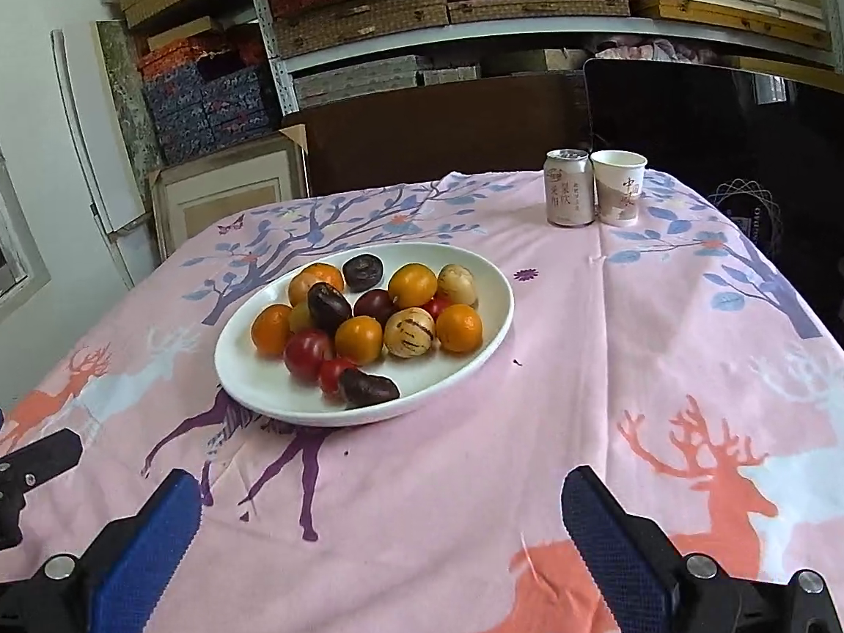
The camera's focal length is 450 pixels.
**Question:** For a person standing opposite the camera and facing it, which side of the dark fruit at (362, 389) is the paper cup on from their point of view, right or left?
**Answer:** left

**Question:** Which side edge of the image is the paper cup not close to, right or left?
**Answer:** left

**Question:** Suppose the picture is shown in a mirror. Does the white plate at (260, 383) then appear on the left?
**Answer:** no

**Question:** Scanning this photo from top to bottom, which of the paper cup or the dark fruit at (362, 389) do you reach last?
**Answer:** the dark fruit

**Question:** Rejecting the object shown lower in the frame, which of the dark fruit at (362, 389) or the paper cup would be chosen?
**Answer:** the paper cup

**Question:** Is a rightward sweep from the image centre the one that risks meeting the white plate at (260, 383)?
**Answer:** no

